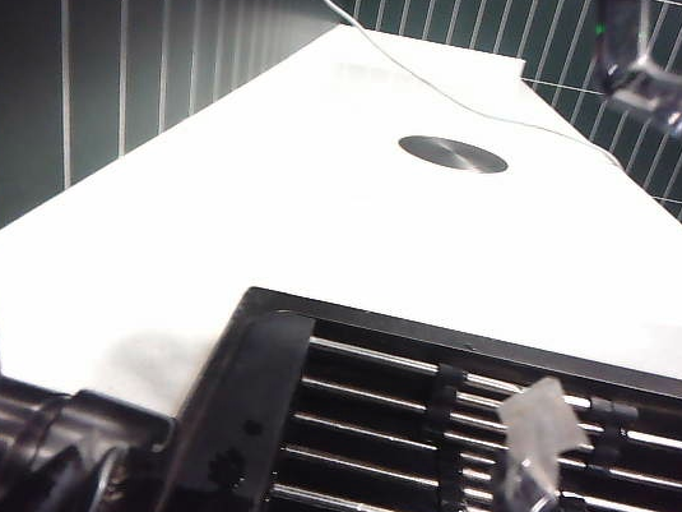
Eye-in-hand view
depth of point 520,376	39 cm
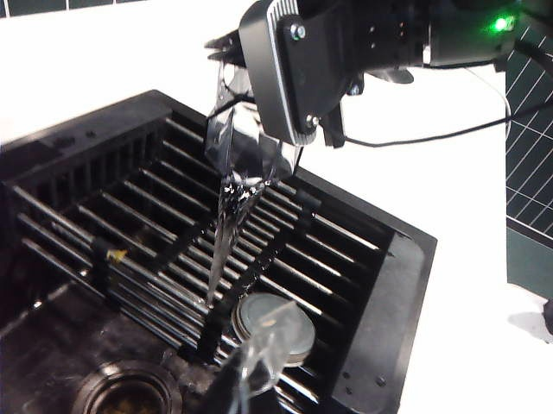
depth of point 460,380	32 cm
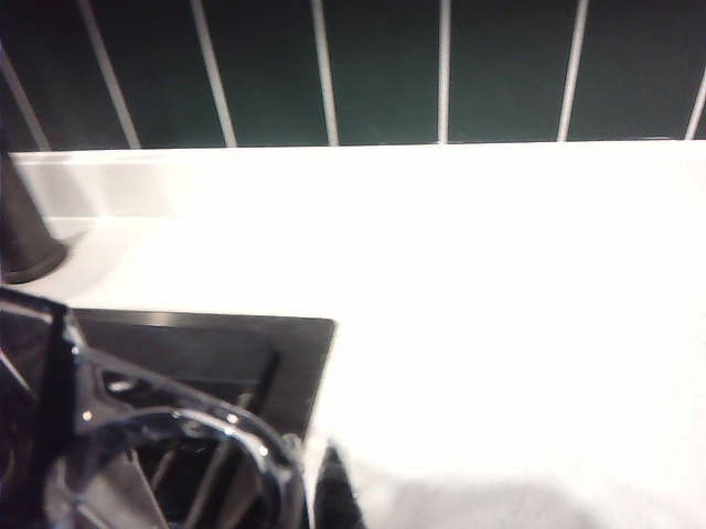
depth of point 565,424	23 cm
